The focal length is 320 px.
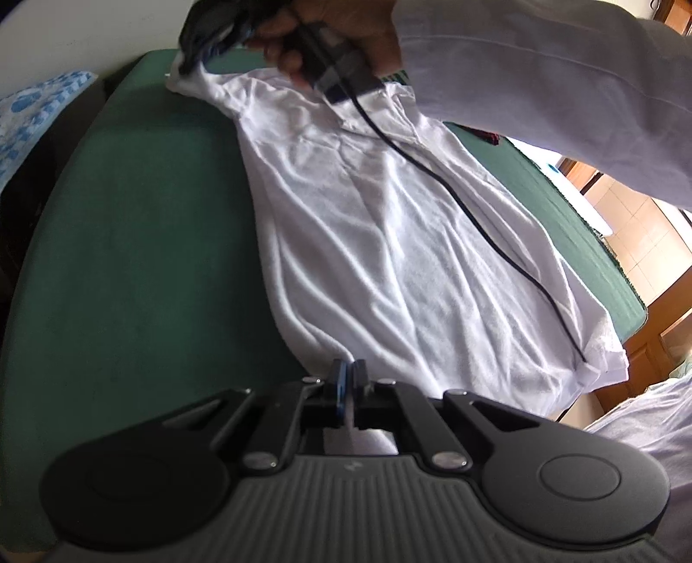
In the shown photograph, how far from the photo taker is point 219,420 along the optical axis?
0.073m

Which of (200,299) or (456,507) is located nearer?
(456,507)

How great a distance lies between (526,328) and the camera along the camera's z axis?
0.262 m

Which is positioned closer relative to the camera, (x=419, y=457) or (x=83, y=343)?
(x=419, y=457)

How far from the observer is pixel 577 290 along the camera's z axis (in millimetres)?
309

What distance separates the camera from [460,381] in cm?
20.7

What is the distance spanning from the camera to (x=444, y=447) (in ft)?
0.213

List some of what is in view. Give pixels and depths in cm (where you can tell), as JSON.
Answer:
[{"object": "white shirt", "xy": [389, 242], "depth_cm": 26.5}, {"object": "thin black cable", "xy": [485, 234]}, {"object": "white sleeve", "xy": [540, 73]}, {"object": "green bed", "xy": [129, 242], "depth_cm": 19.5}]

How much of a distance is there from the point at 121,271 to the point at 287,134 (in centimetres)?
23.9

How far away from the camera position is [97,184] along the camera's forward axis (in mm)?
214

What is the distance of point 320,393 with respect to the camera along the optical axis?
0.345 feet

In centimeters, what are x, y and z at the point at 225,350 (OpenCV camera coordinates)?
(-7.5, 3.6, 17.8)

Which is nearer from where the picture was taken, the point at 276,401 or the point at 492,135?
the point at 276,401

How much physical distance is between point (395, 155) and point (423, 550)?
0.397 metres

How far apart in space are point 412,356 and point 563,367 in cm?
16.1

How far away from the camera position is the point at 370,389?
0.358ft

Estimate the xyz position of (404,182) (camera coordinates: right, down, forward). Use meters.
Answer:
(0.058, -0.119, 0.344)

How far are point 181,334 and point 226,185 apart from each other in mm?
147
